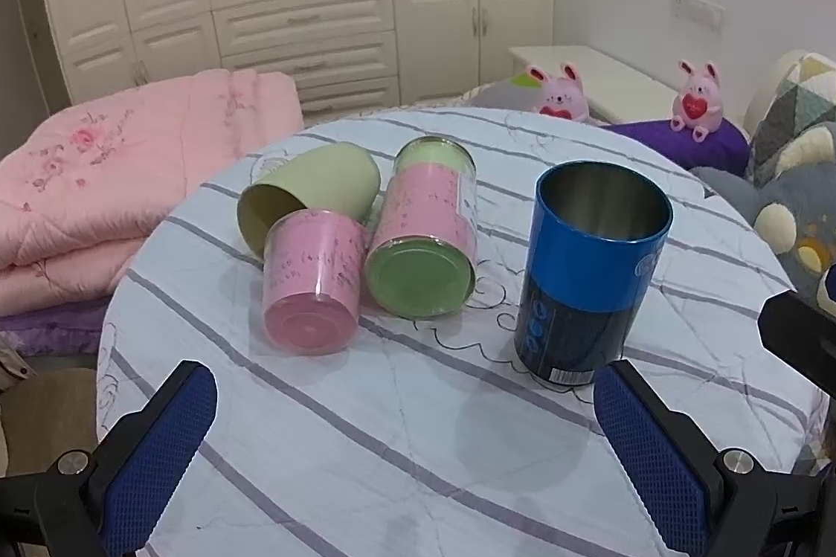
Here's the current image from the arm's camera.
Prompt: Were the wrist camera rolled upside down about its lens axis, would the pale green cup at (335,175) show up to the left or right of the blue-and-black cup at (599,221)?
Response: right

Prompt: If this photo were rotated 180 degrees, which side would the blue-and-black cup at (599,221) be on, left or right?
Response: left

